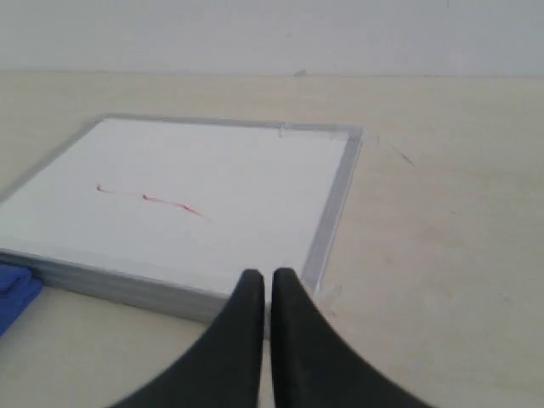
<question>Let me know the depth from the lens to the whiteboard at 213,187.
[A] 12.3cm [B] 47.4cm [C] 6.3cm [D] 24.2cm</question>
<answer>B</answer>
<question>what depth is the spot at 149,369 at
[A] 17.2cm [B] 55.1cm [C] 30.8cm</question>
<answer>C</answer>
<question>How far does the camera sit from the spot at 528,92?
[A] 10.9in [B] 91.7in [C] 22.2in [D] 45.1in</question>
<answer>C</answer>
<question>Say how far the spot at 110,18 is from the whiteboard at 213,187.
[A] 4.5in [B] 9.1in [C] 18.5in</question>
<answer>C</answer>
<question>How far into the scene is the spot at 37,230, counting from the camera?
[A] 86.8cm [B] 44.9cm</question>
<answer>B</answer>
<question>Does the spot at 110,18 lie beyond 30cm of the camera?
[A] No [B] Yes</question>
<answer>B</answer>
